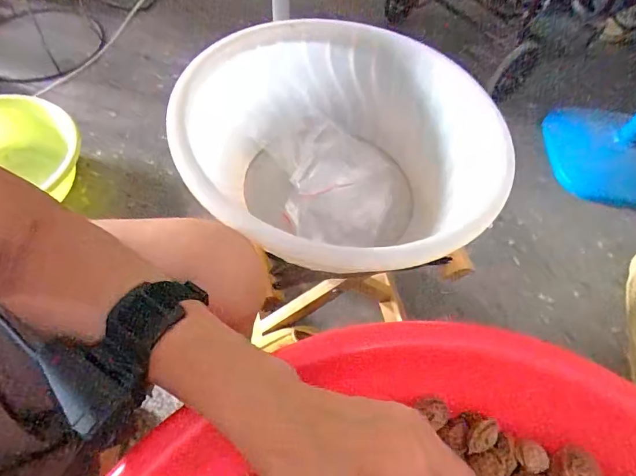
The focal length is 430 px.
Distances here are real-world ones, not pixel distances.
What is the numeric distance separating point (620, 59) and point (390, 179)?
42.65 inches

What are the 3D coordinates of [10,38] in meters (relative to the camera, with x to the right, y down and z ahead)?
(-0.758, -0.492, 1.069)

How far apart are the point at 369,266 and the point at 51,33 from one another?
3.410 feet

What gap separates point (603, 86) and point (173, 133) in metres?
1.273

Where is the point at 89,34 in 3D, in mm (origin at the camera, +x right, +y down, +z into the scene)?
(-527, -471, 1002)

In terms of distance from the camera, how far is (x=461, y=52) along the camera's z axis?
3.679 ft

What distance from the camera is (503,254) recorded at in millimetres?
885

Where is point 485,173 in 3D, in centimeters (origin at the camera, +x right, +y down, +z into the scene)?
(29.2, -11.3, 75.4)

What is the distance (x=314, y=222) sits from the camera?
0.522 meters

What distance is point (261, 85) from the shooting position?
605 mm

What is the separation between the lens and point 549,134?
1.004m

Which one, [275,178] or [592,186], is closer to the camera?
[275,178]

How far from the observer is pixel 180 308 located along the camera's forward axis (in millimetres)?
260

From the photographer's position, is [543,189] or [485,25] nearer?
[543,189]

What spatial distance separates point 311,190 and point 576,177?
793mm

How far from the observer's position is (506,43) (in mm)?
1111

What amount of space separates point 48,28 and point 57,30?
2.9cm

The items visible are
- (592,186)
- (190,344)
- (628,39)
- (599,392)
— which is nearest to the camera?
(190,344)

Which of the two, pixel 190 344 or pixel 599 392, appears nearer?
pixel 190 344

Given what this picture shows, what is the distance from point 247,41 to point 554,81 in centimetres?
87.4

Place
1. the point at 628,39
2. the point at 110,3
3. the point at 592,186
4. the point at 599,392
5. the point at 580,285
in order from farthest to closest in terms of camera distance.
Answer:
the point at 628,39, the point at 592,186, the point at 110,3, the point at 580,285, the point at 599,392

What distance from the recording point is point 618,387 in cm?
28.9

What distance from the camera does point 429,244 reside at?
0.385 metres
